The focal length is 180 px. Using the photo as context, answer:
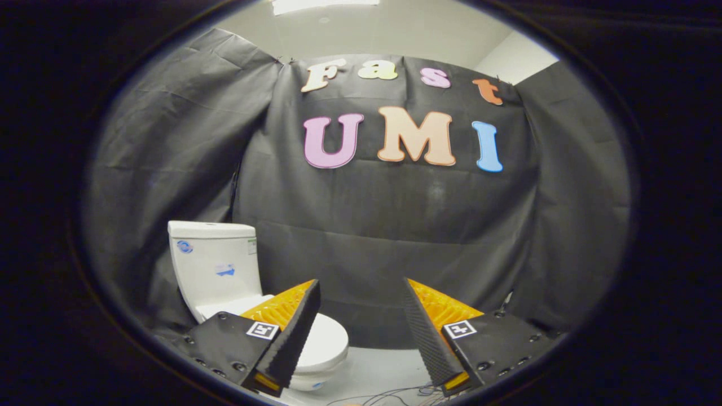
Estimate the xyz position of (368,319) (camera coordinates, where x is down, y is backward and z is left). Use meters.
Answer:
(0.587, -0.725, -0.015)

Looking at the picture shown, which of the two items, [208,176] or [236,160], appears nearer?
[208,176]

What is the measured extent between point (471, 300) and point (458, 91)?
1211 millimetres

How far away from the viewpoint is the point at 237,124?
2.163 ft

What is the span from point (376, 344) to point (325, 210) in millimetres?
837

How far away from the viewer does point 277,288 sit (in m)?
0.77

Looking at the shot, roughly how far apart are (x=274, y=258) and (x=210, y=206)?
44.0 cm

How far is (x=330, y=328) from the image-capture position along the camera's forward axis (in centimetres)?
39.4

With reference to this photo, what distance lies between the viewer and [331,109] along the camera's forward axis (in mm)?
775

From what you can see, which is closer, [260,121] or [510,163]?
[510,163]

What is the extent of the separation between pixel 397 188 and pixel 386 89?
1.916 feet

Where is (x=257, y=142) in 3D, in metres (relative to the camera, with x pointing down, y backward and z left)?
(-0.418, -0.806, 0.575)

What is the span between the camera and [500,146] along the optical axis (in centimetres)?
66.7

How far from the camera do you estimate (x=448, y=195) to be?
70.8 centimetres

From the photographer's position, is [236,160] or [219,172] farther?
[236,160]

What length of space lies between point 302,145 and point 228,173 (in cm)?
42.4

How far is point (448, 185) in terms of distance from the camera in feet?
2.32

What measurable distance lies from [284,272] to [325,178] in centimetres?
54.0

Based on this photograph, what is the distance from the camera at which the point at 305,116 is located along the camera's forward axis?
80.1 centimetres

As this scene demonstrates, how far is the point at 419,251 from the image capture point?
0.73 metres

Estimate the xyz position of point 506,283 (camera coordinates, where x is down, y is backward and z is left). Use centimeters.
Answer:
(42.4, -65.6, -71.8)
